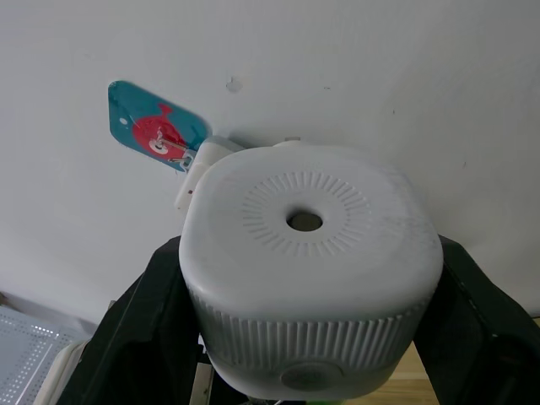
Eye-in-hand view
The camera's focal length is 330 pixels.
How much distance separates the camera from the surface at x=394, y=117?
Roughly 23.1 cm.
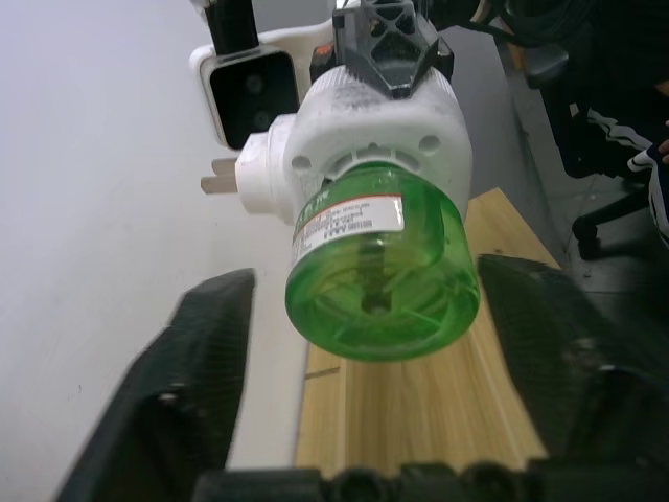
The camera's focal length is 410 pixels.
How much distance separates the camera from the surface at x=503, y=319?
Roughly 8.8 cm.
